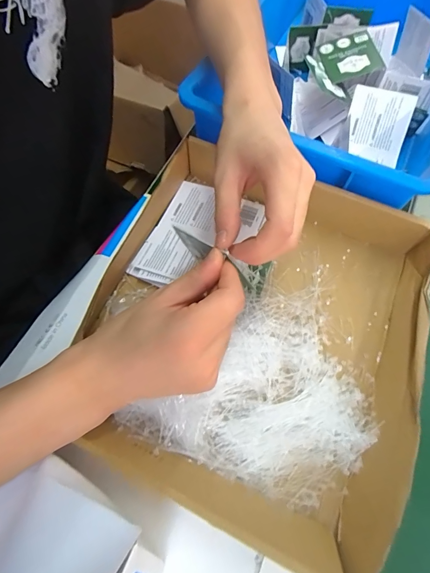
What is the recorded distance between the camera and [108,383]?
21.8 cm

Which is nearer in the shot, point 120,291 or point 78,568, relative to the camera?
point 78,568

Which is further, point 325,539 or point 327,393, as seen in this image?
point 327,393

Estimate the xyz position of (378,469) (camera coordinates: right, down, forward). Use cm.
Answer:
(12.9, 14.3, 25.2)

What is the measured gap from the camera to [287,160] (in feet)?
0.710

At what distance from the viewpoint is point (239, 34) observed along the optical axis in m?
0.297

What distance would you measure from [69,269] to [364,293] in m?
0.363

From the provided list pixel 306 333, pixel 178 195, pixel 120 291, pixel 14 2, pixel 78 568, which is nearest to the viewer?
pixel 78 568

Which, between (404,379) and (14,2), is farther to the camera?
(404,379)

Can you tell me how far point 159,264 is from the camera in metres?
0.341

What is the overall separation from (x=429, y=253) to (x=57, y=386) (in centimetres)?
34.1

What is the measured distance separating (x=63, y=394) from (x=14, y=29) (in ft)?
0.844

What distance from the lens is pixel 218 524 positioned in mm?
217

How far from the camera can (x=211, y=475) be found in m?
0.258

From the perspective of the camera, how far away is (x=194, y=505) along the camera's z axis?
222mm

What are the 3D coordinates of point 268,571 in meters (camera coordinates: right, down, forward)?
(0.041, 0.219, 0.248)

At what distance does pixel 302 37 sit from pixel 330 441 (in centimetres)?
48.7

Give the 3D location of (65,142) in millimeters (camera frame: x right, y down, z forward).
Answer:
(-140, -135, 308)

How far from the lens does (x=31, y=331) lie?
344 millimetres

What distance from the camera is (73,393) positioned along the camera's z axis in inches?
8.62

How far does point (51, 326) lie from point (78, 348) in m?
0.131

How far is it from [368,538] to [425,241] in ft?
0.858

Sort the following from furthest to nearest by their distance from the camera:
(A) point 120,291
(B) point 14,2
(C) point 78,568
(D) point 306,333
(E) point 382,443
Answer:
(A) point 120,291 → (D) point 306,333 → (E) point 382,443 → (B) point 14,2 → (C) point 78,568
